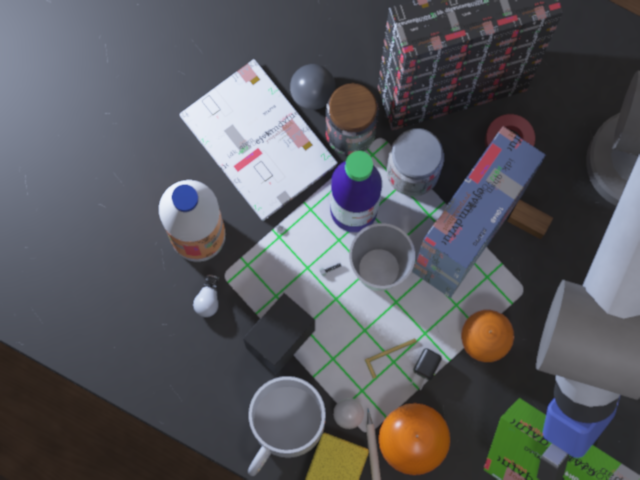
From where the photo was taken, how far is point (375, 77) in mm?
1990

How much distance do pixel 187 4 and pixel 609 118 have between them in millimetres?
557

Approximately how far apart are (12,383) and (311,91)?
3.535 ft

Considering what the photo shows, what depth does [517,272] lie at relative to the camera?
6.366 ft

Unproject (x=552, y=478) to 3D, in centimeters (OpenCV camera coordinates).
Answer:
(25.0, 25.6, 167.5)

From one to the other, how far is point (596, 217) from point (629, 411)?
9.65 inches

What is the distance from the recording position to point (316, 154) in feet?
6.419

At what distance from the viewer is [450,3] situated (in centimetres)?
169.9

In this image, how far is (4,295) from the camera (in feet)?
6.336

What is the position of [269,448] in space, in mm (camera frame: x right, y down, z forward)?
(-59, 242, 1812)

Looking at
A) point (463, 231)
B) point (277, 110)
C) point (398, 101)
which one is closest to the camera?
point (463, 231)

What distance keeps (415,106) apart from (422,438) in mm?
401

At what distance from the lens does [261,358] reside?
1871 mm

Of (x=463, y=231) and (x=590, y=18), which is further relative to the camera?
(x=590, y=18)

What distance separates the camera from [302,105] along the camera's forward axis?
1.950 meters

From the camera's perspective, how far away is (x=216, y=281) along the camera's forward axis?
1916 millimetres
